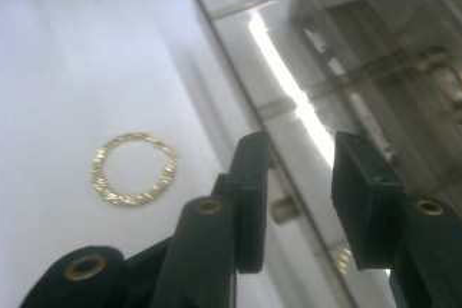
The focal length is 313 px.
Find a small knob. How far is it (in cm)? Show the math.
Pixel: (283, 208)
Edge pixels: (273, 216), (294, 205)
Span in pixels = √((294 - 273)² + (216 - 205)²) = 24 px
True span ≈ 1.1 cm
Depth = focal length × true span / span in pixels = 313 × 1.1 / 24 = 14.3 cm
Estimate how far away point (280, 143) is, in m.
0.199
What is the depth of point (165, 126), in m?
0.192
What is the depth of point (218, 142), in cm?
19.3
